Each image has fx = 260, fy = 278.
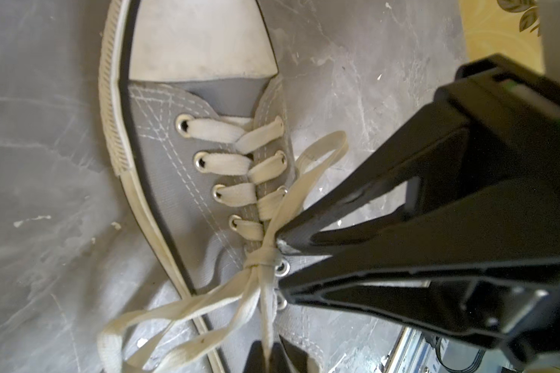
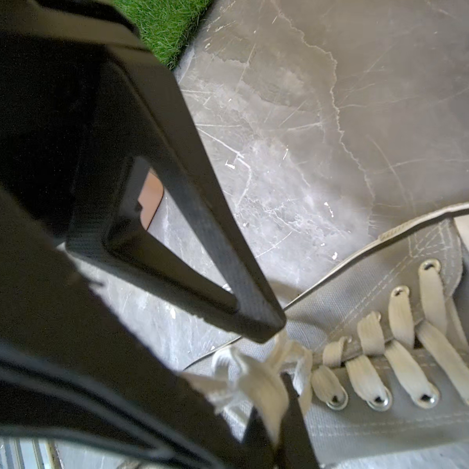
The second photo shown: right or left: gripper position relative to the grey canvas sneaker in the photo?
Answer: left
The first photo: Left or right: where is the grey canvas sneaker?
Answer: left
